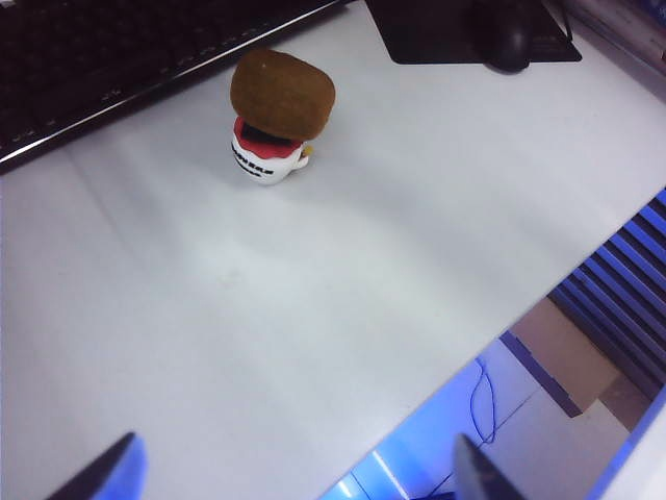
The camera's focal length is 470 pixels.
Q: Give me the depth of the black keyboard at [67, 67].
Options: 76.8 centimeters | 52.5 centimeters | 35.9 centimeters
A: 35.9 centimeters
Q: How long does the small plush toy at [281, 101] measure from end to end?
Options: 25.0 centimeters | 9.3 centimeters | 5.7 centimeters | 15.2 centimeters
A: 9.3 centimeters
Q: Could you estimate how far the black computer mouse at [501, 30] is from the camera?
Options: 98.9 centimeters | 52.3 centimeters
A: 52.3 centimeters
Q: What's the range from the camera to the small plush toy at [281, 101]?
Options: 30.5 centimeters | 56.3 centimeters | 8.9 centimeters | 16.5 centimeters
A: 30.5 centimeters
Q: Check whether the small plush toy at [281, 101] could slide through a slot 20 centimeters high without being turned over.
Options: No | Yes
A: Yes
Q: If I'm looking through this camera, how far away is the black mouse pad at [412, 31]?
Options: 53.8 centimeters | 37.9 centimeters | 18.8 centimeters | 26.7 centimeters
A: 53.8 centimeters
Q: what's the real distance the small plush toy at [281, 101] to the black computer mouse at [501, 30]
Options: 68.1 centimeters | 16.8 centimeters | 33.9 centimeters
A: 33.9 centimeters
